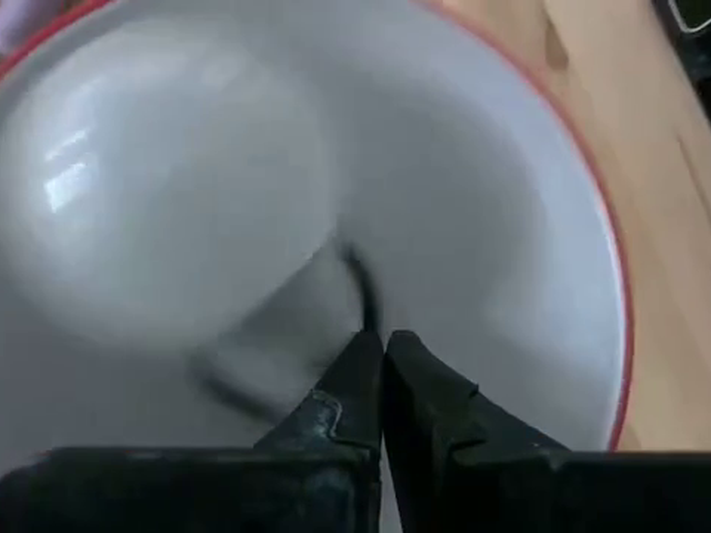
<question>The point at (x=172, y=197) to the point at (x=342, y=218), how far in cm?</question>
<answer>4.5 cm.</answer>
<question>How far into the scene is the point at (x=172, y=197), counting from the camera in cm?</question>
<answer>12.2 cm.</answer>
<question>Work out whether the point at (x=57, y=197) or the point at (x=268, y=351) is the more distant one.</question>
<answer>The point at (x=268, y=351).</answer>
